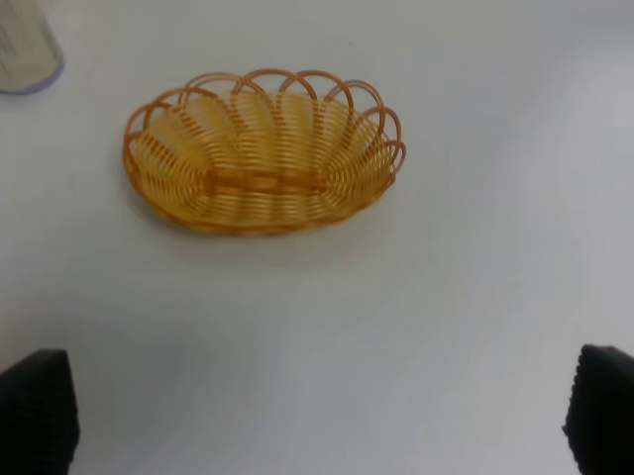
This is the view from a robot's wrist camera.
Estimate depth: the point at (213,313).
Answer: Somewhere near 364 mm.
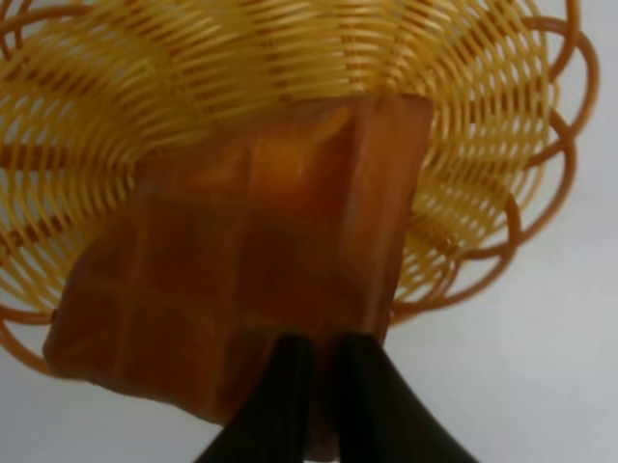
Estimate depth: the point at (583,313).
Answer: Somewhere near 192 mm.
